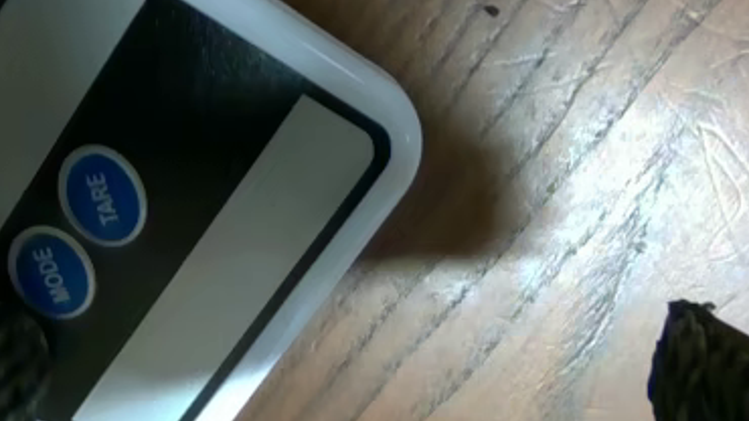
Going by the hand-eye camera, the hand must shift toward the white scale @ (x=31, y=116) up.
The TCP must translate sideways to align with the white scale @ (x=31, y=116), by 40 millimetres left.
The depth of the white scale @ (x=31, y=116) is 83 millimetres.
